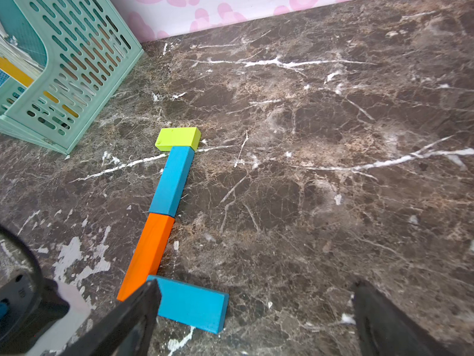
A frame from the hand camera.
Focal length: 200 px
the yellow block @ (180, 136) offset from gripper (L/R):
left: 0.108 metres
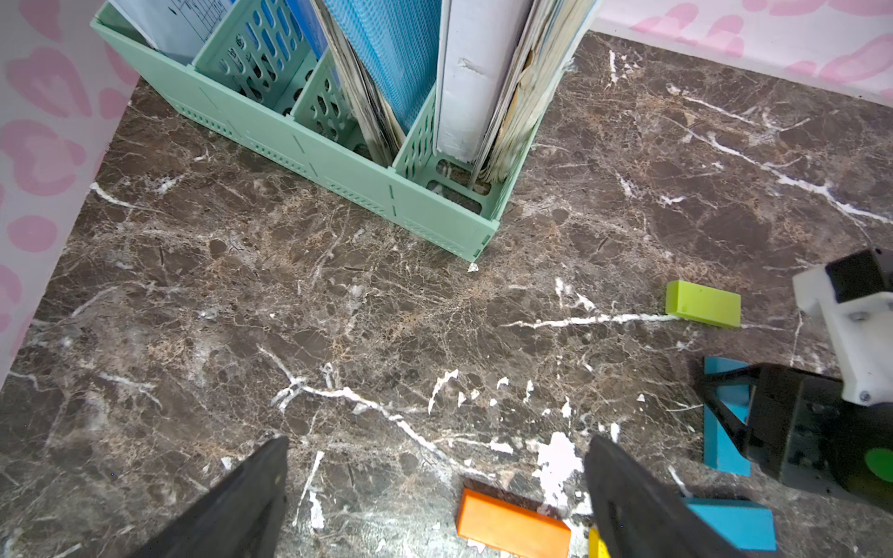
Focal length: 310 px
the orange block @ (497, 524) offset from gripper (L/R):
right: 0.050 metres
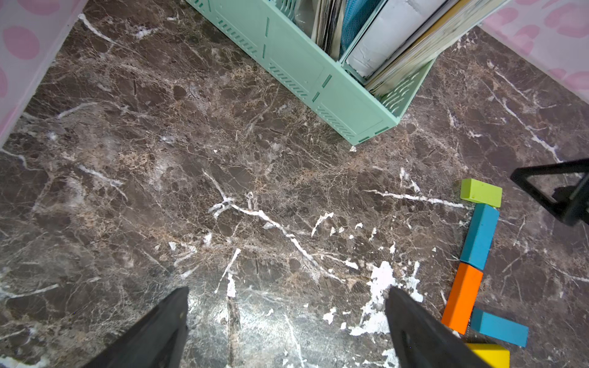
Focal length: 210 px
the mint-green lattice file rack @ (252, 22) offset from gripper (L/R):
left: 0.037 metres
